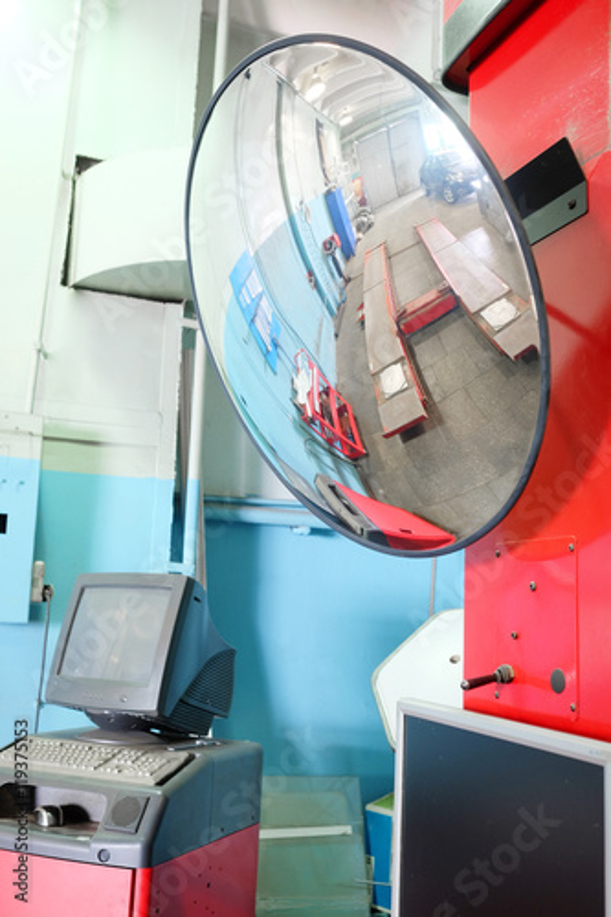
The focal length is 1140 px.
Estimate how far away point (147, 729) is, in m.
2.915
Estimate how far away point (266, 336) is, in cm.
210.1
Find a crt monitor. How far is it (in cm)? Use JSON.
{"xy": [142, 655], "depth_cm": 284.3}
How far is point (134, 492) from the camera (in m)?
3.975
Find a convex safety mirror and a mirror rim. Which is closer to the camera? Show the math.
Convex safety mirror: pixel (367, 296), depth ≈ 190.3 cm
Mirror rim: pixel (518, 239), depth ≈ 158.3 cm
Comparison: 158.3 < 190.3
Closer to the camera: mirror rim
